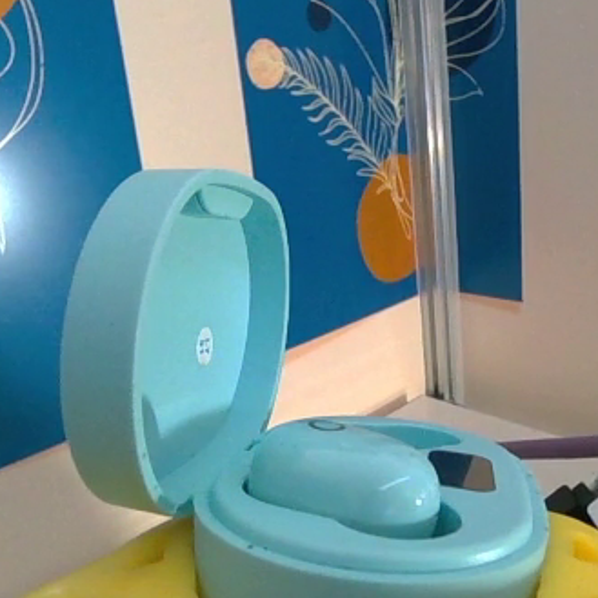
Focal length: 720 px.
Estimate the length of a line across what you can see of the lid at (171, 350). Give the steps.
Real span ≈ 3.6 cm
Opposite edges: (145, 509), (201, 171)
Span in the image = sqrt((201 - 145)^2 + (509 - 171)^2) = 343 px
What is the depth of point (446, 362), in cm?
99.2
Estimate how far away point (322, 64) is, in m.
0.79
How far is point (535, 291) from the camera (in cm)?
88.9
